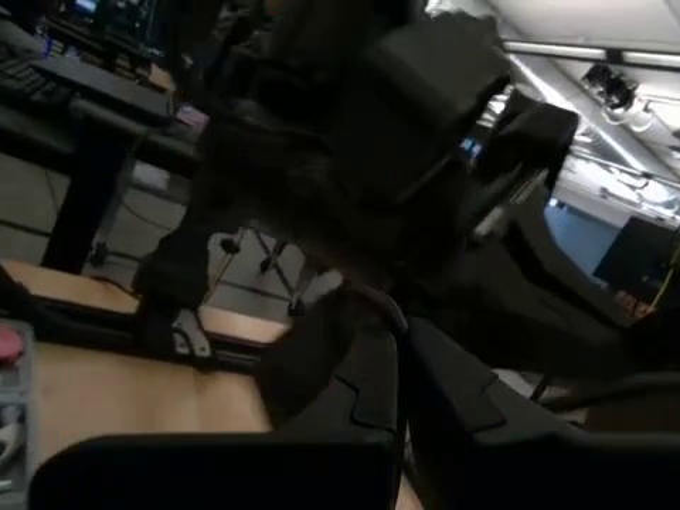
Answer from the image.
In camera coordinates, pixel (223, 342) has a depth of 73.9cm.
The depth gap between pixel (265, 207) and the farther pixel (3, 234) is 208.9cm.
Of pixel (429, 352) and pixel (213, 383), the one in front from the camera's view is pixel (429, 352).
